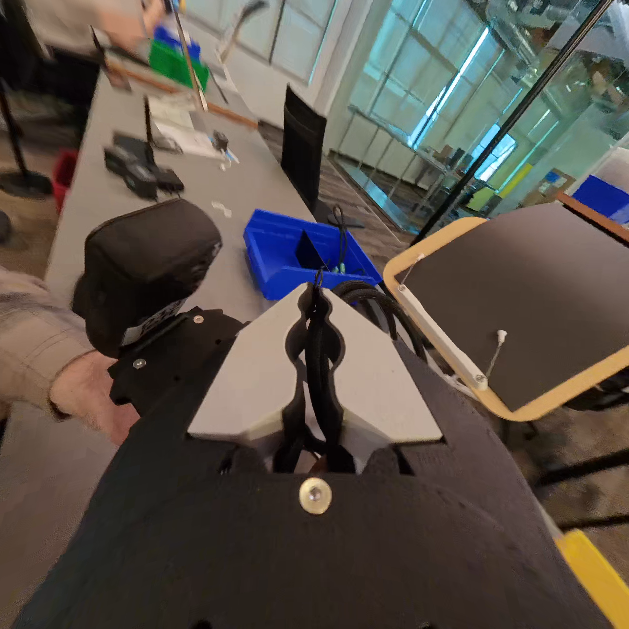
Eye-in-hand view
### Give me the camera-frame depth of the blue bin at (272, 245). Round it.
around 28 in

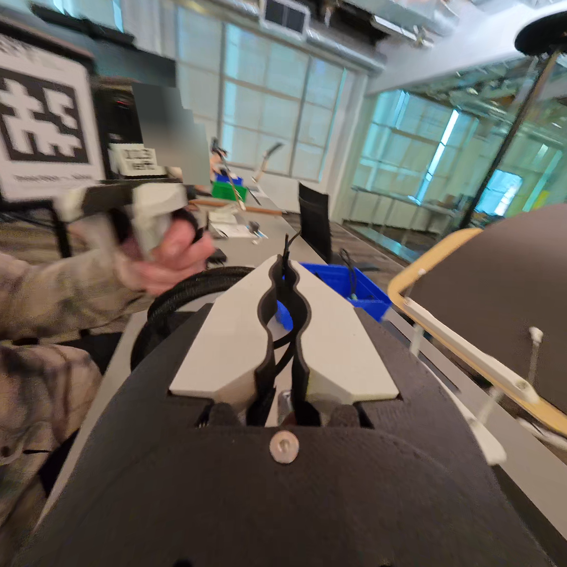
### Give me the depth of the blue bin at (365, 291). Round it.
around 29 in

